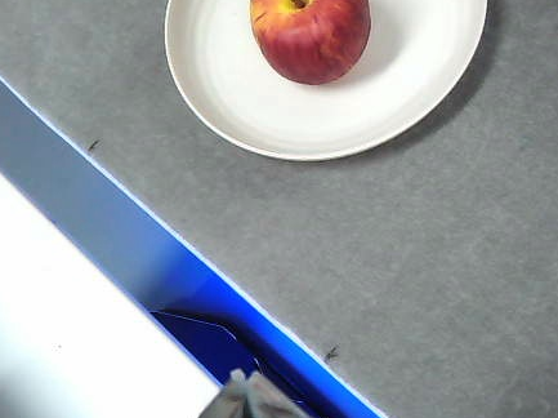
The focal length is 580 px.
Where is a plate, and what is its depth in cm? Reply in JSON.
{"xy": [405, 88], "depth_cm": 36.1}
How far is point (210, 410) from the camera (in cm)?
11.0
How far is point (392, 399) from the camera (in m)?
0.329
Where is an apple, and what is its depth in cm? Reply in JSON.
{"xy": [309, 22], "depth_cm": 31.8}
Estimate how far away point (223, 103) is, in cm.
38.4
